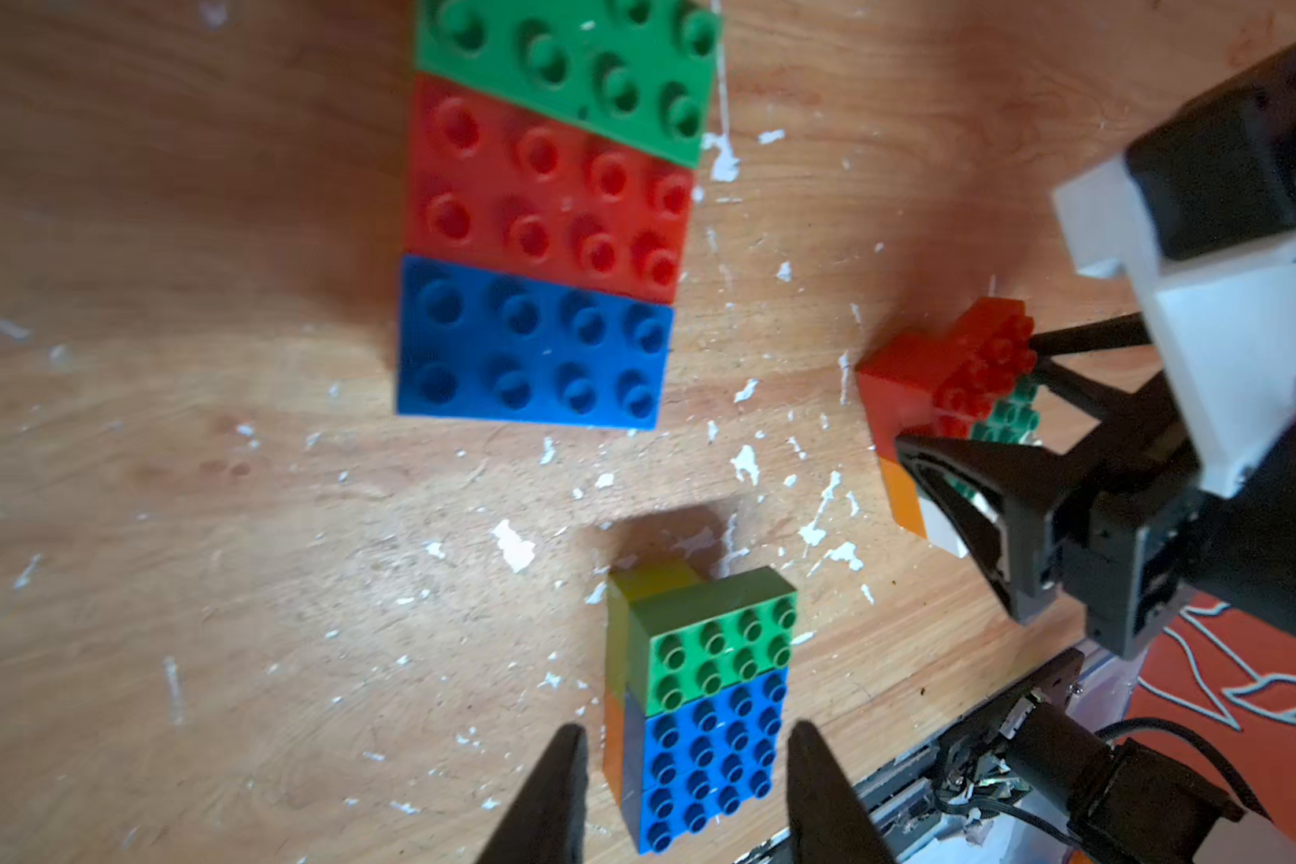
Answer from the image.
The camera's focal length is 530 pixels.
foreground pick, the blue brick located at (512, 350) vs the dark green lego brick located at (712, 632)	blue brick
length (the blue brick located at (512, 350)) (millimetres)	61
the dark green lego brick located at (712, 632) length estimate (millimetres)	64
